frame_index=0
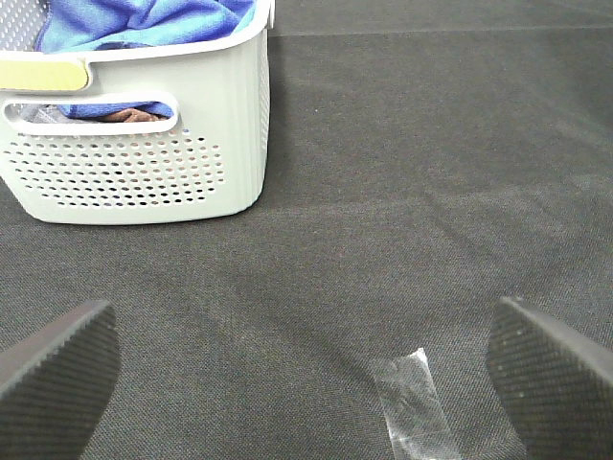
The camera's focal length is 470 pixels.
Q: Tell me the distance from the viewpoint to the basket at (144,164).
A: about 39.1 centimetres
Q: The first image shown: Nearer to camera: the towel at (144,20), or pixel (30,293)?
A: pixel (30,293)
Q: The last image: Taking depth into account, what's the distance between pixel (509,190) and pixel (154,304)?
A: about 36.7 centimetres
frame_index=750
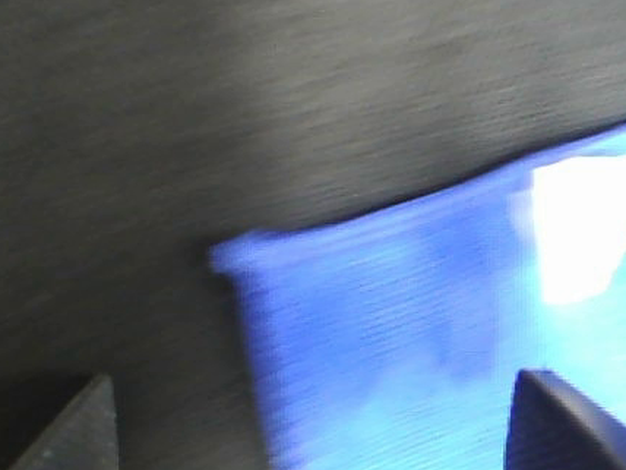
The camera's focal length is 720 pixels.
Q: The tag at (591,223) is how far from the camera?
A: about 14.9 centimetres
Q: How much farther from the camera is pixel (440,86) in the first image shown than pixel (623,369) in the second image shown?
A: 46.0 centimetres
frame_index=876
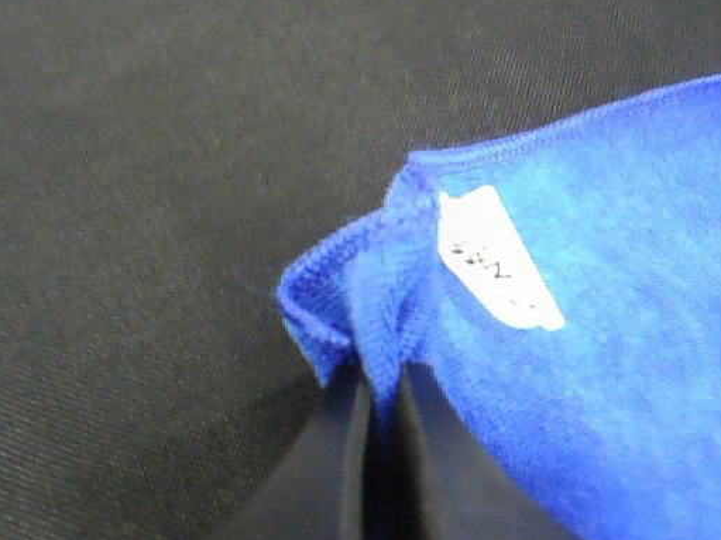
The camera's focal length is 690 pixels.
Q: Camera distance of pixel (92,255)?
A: about 25.4 centimetres
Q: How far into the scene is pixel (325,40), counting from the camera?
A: about 30.6 centimetres
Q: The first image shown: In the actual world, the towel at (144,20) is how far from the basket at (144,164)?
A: about 25.8 centimetres
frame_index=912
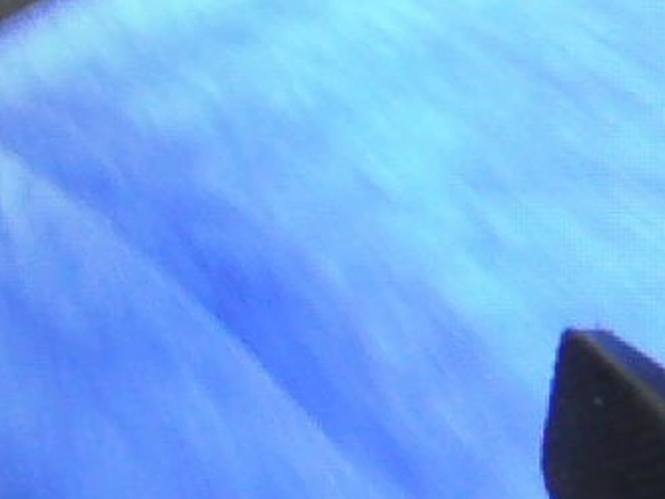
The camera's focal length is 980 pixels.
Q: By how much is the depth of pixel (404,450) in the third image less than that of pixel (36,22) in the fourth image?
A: 15.7 centimetres
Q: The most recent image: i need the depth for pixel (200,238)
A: about 24.3 centimetres
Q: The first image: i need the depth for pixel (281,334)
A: about 38.8 centimetres
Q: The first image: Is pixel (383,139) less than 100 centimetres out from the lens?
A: yes
